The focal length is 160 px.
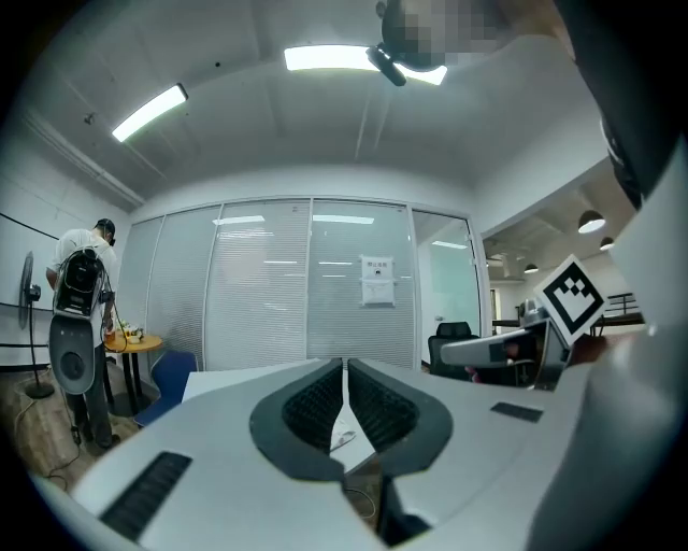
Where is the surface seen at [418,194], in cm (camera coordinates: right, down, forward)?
(98.7, -109.4, 189.7)

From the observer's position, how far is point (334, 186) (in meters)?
1.85

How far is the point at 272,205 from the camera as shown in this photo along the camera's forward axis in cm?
176.5

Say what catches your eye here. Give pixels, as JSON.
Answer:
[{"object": "pack", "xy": [342, 437]}]

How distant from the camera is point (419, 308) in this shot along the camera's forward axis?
161.3 centimetres

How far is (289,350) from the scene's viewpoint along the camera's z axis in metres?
1.48

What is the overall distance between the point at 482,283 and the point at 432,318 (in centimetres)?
84.4

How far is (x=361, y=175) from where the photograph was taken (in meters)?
1.90

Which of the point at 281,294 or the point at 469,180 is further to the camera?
the point at 469,180

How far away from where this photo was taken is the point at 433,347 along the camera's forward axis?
5.016ft

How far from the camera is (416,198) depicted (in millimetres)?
1882

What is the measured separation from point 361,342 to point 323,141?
2.76 metres

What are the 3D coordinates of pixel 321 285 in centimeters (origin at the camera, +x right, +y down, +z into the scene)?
(-22.0, 8.7, 161.5)

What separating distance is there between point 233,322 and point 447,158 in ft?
12.54

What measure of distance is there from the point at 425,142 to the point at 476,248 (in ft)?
6.17

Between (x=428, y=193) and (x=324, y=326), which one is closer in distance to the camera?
(x=324, y=326)

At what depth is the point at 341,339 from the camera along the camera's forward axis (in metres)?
1.53
